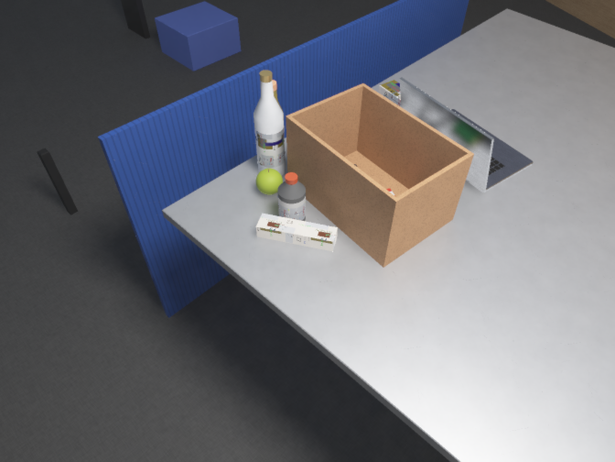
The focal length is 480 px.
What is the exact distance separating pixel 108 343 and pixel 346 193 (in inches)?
46.84

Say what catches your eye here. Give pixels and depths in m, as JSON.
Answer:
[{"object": "bottle", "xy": [269, 127], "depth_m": 1.238}, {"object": "box", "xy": [296, 232], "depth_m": 1.175}, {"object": "laptop", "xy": [468, 137], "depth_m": 1.232}]

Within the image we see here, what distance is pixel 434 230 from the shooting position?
1.219 m

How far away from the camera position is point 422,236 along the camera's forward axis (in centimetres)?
118.9

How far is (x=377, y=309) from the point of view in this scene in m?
1.070

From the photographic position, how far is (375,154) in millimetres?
1382

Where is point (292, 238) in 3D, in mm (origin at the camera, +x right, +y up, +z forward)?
(-36, -19, 1186)

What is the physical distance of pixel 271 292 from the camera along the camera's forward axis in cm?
110.1

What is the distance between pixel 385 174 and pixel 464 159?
32.0 cm

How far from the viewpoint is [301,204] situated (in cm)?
119.1

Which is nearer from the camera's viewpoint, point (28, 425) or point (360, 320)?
point (360, 320)

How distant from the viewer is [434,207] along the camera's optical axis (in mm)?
1132

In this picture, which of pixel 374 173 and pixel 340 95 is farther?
pixel 374 173

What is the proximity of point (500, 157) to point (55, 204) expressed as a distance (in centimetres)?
196.1

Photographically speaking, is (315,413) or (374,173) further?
(315,413)

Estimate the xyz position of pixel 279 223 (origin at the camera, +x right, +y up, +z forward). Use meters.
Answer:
(-0.067, 0.019, 1.195)

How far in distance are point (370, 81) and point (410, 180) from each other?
2.925 ft

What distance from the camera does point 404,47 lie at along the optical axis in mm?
2106
